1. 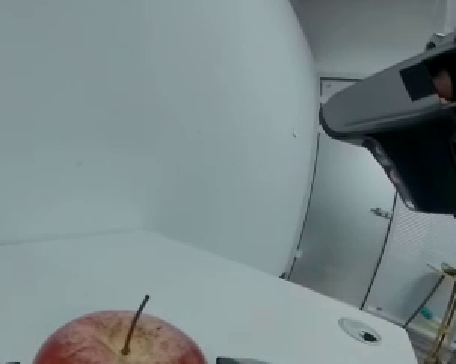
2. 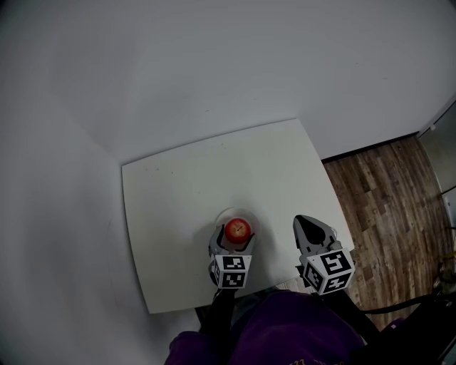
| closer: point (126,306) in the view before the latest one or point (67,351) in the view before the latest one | point (67,351) in the view before the latest one |
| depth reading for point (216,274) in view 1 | 15.5 inches |
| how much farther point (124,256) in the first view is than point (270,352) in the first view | 6.3 inches |
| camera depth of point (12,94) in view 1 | 11.4 inches |
